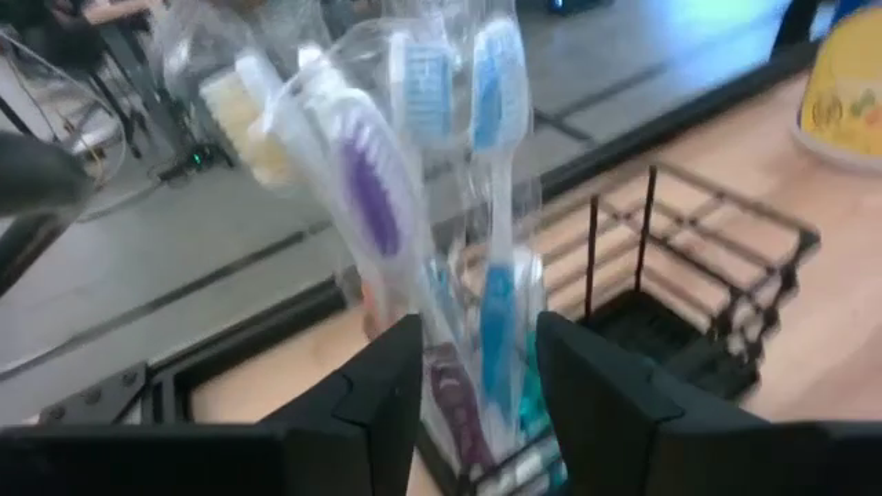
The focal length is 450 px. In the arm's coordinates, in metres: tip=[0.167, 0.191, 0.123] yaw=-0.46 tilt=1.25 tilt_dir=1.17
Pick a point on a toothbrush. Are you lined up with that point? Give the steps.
Toothbrush: pixel (500, 91)
Going straight down, the gripper lands at: (495, 391)
Gap right in the picture: about 0.010 m
Gap up in the picture: about 0.035 m
Picture right, in the arm's axes = (cos(yaw), sin(yaw)) = (cos(-0.46), sin(-0.46)) = (0.896, -0.444)
Picture up, in the arm's axes = (-sin(yaw), cos(yaw)) = (0.444, 0.896)
Move = gap right * picture right + gap up * picture up = 0.010 * (0.896, -0.444) + 0.035 * (0.444, 0.896) = (0.025, 0.027) m
New position = tip + move = (0.167, 0.191) + (0.025, 0.027) = (0.192, 0.218) m
Length of the move = sqrt(0.025^2 + 0.027^2) = 0.037 m
Lined up (within 0.02 m)? 0.037 >= 0.02, so no
